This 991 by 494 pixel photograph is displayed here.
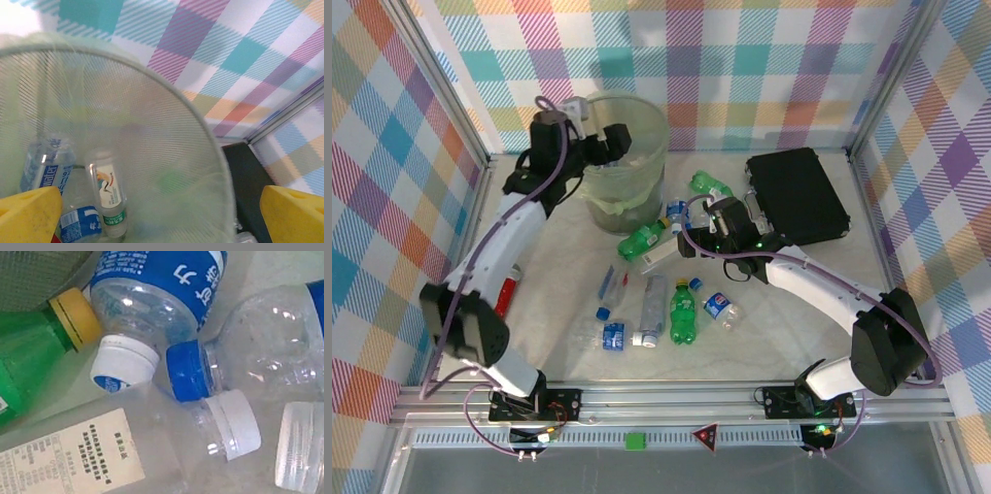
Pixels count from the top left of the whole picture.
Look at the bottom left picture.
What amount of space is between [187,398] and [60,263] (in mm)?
108

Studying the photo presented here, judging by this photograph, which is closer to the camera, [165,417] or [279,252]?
[165,417]

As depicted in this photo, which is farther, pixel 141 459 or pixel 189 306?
pixel 189 306

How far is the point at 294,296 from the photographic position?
0.224m

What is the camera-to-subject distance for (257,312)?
0.743ft

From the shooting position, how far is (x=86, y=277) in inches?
12.01

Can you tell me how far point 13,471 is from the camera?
20.2 cm

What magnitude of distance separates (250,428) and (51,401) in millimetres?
123

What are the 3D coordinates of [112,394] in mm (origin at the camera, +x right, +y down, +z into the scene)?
(-23, 10, 216)

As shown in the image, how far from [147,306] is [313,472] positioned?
0.108m

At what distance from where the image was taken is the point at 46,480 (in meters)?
0.198

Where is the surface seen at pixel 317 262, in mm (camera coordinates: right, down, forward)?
(89, -62, 291)

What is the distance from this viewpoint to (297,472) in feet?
0.671

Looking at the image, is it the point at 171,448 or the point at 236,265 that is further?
the point at 236,265

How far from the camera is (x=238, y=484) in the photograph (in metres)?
0.244

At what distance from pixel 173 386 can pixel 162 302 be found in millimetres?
42

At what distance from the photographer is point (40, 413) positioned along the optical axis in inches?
10.87
